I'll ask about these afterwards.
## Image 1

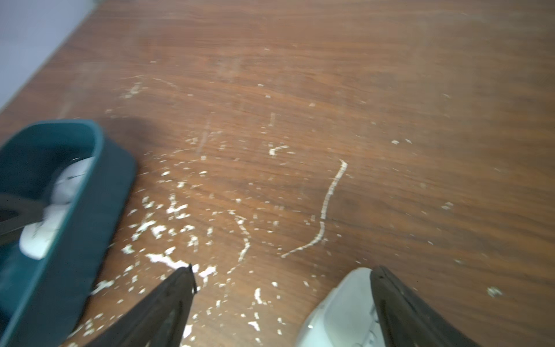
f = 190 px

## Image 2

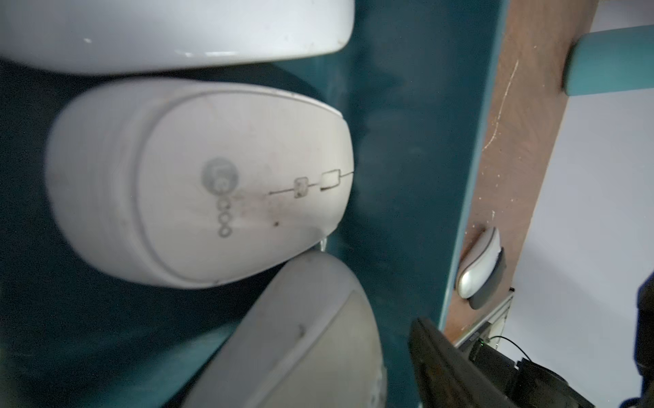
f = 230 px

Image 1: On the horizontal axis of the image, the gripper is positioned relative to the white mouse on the right.
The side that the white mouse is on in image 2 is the left.
